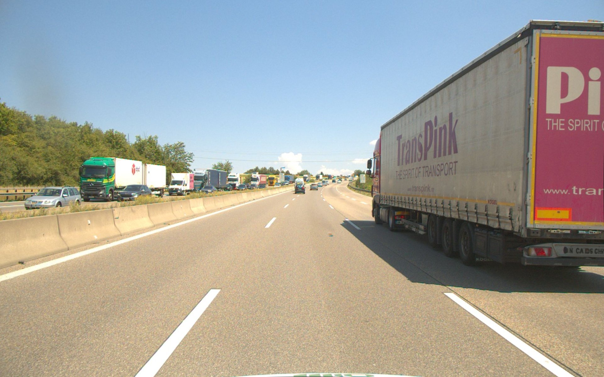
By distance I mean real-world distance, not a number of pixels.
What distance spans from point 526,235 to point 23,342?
692 cm

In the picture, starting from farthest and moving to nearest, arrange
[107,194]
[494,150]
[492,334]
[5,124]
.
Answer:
[5,124] > [107,194] > [494,150] > [492,334]

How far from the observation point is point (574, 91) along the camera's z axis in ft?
22.2

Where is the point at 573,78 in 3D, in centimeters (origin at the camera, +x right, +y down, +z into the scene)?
(355, -136, 677)

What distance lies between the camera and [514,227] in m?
8.31

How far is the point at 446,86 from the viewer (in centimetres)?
1213

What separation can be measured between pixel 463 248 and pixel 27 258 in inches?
354

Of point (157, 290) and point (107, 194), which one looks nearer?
point (157, 290)

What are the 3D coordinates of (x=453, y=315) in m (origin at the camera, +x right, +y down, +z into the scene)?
(1.81, 1.54, 6.29)

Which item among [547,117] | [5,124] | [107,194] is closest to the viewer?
[547,117]

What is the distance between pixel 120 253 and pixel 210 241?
311 cm

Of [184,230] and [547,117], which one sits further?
[184,230]

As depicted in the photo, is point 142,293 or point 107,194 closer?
point 142,293

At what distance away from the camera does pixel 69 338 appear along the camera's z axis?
510 centimetres

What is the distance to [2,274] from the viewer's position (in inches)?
340

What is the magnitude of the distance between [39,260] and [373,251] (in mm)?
7417

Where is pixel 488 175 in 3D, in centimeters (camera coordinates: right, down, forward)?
(338, -17, 947)

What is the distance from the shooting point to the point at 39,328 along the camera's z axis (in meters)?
5.50

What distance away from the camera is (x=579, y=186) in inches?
252

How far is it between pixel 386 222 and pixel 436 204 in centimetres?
834

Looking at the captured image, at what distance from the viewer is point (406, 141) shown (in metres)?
16.5

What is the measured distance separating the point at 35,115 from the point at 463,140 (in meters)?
82.2

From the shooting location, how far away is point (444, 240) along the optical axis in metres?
12.5
